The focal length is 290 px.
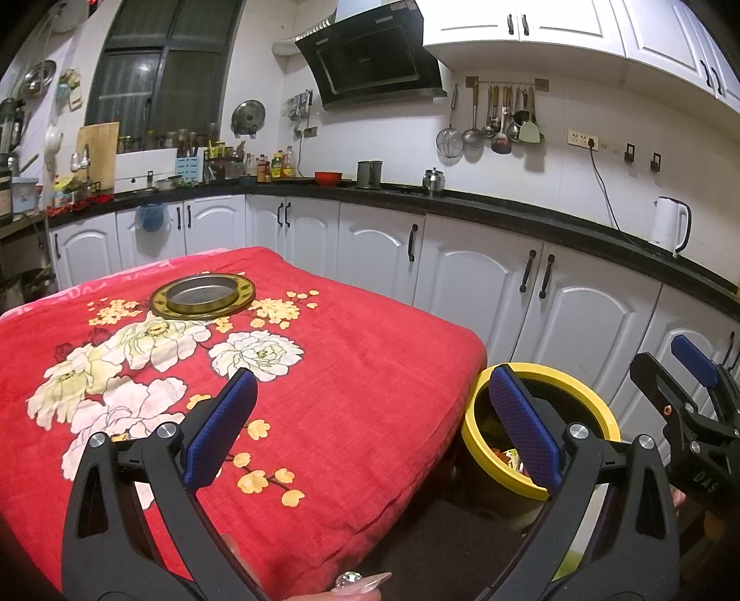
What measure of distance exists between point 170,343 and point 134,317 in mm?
129

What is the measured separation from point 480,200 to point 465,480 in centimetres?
127.5

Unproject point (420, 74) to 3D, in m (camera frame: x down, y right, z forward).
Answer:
(-1.144, 0.264, 1.137)

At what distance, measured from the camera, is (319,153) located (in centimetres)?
185.1

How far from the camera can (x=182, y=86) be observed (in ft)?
4.51

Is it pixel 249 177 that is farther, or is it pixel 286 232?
pixel 249 177

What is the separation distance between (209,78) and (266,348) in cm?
240.4

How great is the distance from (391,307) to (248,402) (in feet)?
1.28

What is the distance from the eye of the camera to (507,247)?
0.75 meters

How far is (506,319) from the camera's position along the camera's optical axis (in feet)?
2.65

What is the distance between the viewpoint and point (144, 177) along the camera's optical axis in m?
1.39

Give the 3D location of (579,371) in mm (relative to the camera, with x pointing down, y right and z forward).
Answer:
(234, 638, 671)

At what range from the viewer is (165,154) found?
4.807 feet

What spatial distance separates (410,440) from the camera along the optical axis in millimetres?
233

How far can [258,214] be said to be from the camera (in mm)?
1539

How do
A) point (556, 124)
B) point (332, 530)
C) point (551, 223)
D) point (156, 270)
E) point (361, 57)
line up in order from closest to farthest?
point (332, 530) < point (156, 270) < point (551, 223) < point (556, 124) < point (361, 57)

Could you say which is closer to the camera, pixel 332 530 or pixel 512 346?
pixel 332 530

